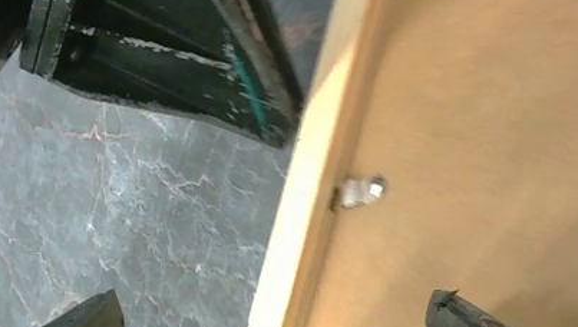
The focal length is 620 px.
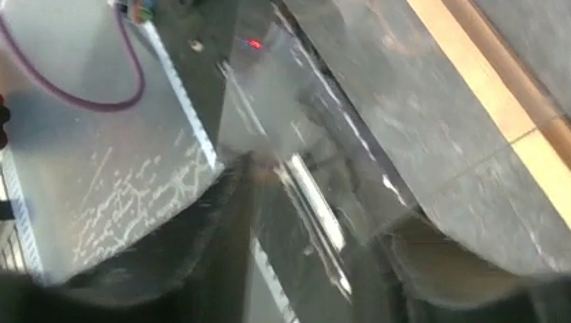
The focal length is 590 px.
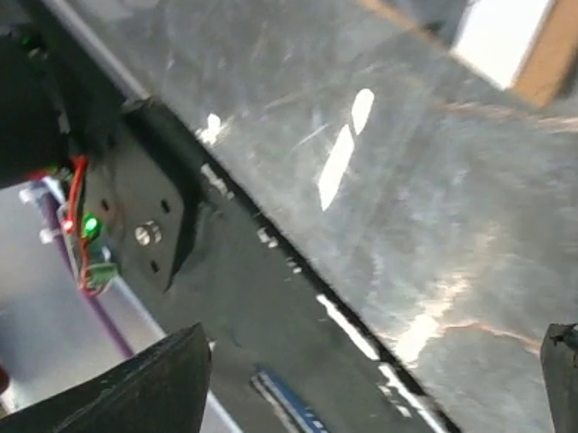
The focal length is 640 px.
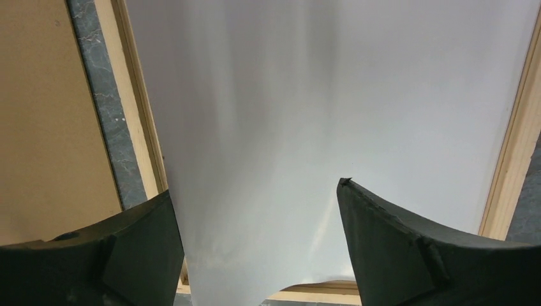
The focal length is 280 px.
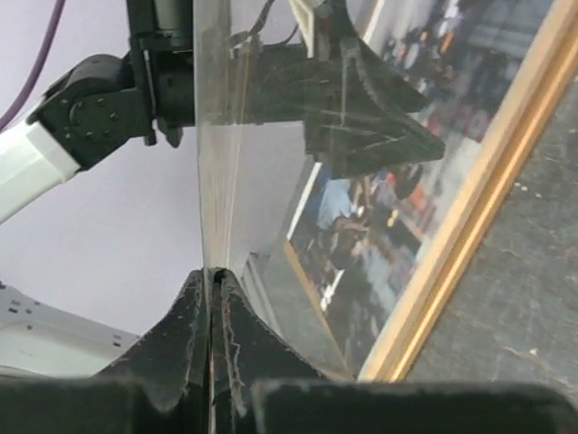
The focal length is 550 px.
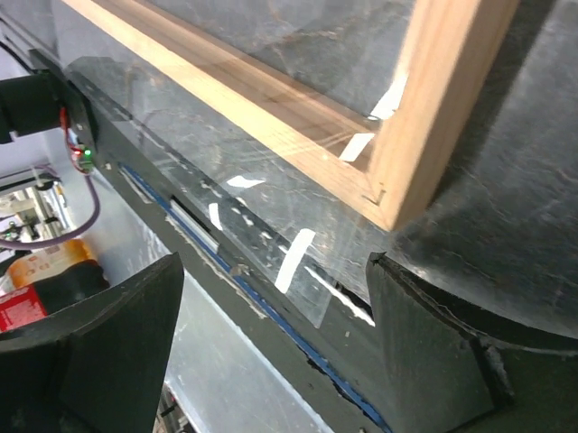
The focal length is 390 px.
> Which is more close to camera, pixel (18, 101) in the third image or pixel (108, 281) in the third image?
Pixel (18, 101) in the third image.
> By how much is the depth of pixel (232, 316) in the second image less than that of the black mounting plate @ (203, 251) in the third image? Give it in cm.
17.2 centimeters.
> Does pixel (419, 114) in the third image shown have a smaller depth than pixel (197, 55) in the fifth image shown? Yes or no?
Yes.
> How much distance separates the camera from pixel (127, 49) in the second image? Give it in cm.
53.4 centimeters.
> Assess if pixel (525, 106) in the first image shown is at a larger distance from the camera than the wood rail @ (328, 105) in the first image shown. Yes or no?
No.
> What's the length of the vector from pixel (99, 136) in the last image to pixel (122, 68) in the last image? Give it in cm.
13.9 centimeters.
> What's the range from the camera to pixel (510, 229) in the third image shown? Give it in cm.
15.3 centimeters.
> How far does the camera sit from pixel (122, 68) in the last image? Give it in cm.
29.3 centimeters.
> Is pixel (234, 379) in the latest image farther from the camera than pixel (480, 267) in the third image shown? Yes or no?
Yes.
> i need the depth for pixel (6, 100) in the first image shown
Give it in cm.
44.2 centimeters.
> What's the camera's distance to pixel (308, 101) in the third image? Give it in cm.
19.5 centimeters.
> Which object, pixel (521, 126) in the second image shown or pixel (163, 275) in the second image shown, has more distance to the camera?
Pixel (521, 126) in the second image shown.
